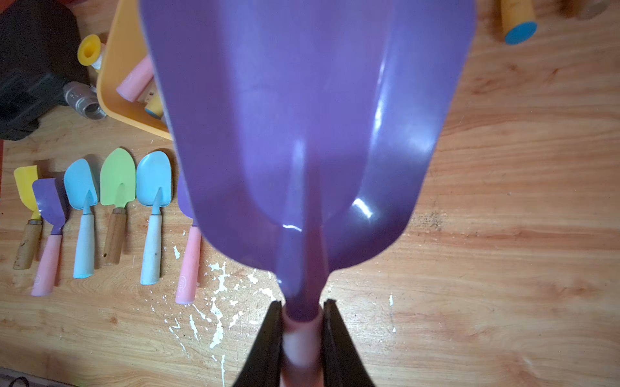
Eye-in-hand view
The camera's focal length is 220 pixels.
Between the spot at pixel 360,258 and the spot at pixel 128,233, how far is it? [inches]

approx. 17.9 inches

Is the spot at pixel 128,233 less than 10 inches from the camera? True or false?

false

Between the spot at pixel 330,370 and the spot at pixel 519,176, which is further from where the shot was taken?

the spot at pixel 519,176

Looking at this photo, what's the depth of the spot at pixel 360,258? [inches]

approx. 3.5 inches

Estimate how far the spot at pixel 519,176 lies from the spot at pixel 461,241 in the physical scene. [inches]

approx. 3.7 inches

